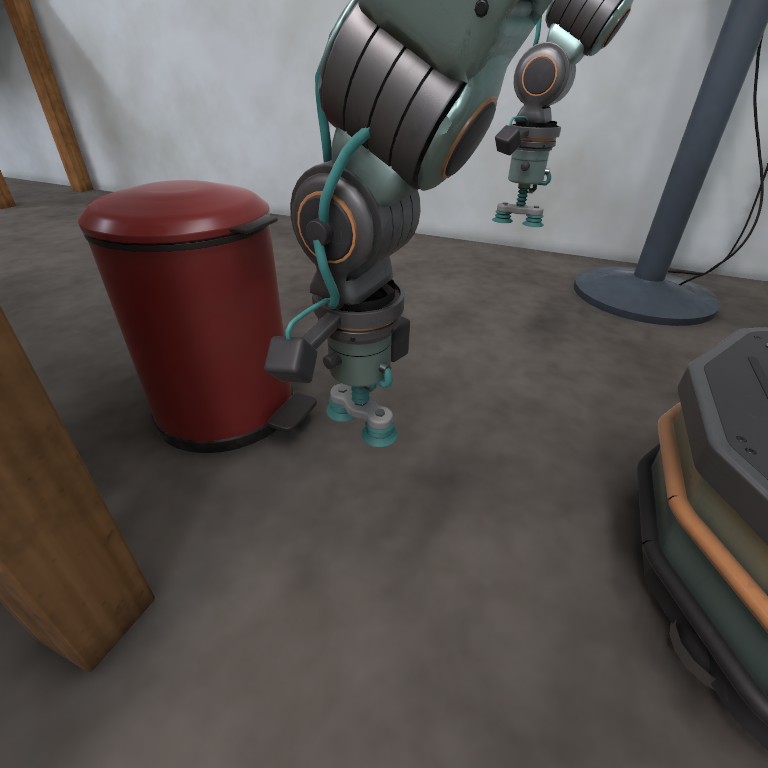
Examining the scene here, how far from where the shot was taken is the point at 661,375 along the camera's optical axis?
0.941 meters

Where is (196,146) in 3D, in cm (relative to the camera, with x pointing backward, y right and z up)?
(-195.4, -83.7, 106.0)

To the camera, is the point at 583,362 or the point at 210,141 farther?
the point at 210,141

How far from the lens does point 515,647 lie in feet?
1.597

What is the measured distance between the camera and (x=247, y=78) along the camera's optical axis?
170.6cm

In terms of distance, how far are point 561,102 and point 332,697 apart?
1.624m

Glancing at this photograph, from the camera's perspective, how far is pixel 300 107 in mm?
1685

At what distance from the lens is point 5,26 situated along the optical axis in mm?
2016

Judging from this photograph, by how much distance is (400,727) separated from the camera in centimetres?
42.5

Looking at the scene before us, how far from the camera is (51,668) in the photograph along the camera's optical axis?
1.518ft

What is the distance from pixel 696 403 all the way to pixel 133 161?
253.9 centimetres

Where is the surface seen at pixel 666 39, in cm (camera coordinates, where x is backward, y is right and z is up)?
(-120.1, 77.5, 94.5)

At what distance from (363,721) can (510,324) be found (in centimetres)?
91.5

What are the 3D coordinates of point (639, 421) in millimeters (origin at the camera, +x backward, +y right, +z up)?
(-813, 474, -70)

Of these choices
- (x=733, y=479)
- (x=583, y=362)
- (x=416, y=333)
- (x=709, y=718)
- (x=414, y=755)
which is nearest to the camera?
(x=733, y=479)

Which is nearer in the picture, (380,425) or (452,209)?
(380,425)

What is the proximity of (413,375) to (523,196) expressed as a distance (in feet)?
1.319

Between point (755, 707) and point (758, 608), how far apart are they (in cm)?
8.8

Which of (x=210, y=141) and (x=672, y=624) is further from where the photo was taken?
(x=210, y=141)

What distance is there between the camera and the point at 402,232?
28.8 centimetres

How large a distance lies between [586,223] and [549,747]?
4.980 feet

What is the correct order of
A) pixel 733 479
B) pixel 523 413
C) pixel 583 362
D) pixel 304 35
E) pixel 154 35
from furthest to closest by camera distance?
pixel 154 35 > pixel 304 35 > pixel 583 362 > pixel 523 413 > pixel 733 479

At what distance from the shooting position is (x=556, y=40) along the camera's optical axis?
1.779ft
